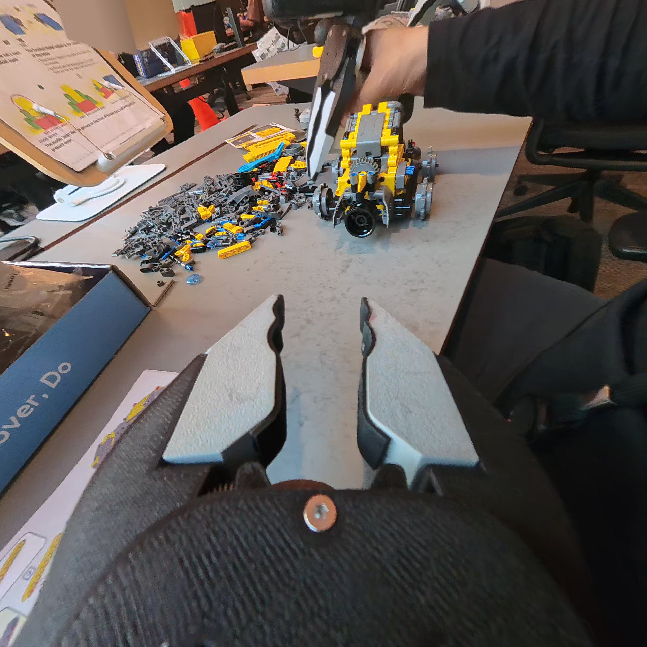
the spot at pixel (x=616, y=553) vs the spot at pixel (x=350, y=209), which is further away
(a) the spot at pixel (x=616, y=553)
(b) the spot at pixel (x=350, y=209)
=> (b) the spot at pixel (x=350, y=209)
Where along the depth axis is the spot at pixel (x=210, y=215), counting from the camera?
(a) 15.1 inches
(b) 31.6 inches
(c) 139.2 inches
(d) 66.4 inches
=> (a) 15.1 inches
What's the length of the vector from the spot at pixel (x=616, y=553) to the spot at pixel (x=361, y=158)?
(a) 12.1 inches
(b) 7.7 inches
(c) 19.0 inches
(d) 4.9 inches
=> (a) 12.1 inches
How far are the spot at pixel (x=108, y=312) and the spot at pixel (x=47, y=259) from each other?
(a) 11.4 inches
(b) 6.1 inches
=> (a) 11.4 inches
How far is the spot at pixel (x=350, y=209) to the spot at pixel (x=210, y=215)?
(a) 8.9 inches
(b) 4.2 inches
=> (a) 8.9 inches
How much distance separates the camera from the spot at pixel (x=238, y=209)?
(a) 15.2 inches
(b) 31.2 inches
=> (a) 15.2 inches
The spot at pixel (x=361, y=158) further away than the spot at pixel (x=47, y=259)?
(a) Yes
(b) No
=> (b) No
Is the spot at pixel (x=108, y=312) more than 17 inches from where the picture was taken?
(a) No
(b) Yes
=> (a) No
